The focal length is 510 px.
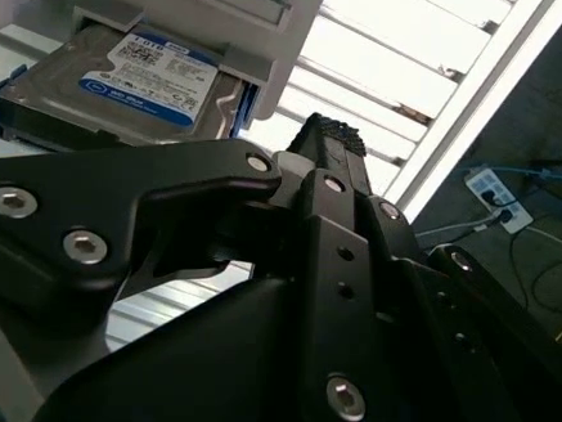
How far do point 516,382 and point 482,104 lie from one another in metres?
0.310

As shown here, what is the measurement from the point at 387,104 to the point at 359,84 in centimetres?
2.7

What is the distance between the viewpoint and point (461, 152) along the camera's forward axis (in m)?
0.392

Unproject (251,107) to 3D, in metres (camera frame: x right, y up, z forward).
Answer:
(-0.019, 0.069, 0.336)

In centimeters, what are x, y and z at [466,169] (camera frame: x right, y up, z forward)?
(49.3, 11.2, 134.1)

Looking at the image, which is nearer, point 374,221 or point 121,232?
point 121,232

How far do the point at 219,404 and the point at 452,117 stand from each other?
1.161ft

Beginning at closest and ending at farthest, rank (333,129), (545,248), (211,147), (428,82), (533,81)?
(211,147) → (333,129) → (428,82) → (533,81) → (545,248)

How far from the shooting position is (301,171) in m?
0.131

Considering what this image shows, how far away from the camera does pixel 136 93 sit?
26.4 centimetres

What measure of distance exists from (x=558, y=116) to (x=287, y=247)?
134.4 cm

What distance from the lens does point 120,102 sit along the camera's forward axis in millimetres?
251

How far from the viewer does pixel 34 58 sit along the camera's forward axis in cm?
37.2

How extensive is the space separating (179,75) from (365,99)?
0.476 feet

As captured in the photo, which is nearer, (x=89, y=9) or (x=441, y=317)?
(x=441, y=317)

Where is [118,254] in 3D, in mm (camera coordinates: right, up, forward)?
(-23, -6, 74)

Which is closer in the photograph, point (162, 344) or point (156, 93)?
point (162, 344)

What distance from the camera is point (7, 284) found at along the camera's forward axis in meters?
0.070

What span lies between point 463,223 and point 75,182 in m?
1.476

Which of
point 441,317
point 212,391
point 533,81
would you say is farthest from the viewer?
point 533,81

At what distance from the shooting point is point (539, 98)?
121.0 centimetres

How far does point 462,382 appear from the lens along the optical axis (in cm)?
7.5

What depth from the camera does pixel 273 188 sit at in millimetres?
111
